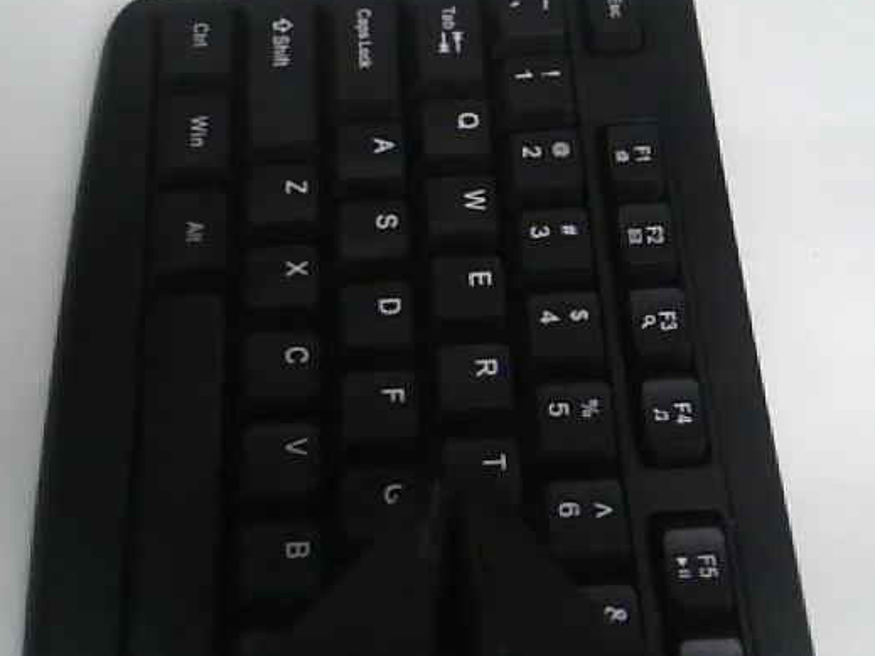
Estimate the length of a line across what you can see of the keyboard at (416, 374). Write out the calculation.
Physical size ~ 14.2 cm
Edge pixels: (50, 393), (756, 358)
Size in pixels = sqrt((756 - 50)**2 + (393 - 358)**2) = 707 px
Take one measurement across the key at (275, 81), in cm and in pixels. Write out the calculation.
Physical size ~ 1.5 cm
Edge pixels: (246, 81), (316, 81)
Size in pixels = 316 - 246 = 70 px
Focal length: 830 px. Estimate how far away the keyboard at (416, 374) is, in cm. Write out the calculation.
Distance = focal length * physical size / size in pixels = 830 * 14.2 / 707 = 16.7 cm
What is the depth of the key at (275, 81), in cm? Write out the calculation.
Distance = focal length * physical size / size in pixels = 830 * 1.5 / 70 = 17.8 cm
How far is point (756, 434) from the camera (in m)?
0.16
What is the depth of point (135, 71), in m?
0.19
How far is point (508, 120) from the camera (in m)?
0.18
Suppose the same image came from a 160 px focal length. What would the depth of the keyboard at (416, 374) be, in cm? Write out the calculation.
Distance = focal length * physical size / size in pixels = 160 * 14.2 / 707 = 3.2 cm
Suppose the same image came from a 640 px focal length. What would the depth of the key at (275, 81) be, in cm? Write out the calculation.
Distance = focal length * physical size / size in pixels = 640 * 1.5 / 70 = 13.7 cm
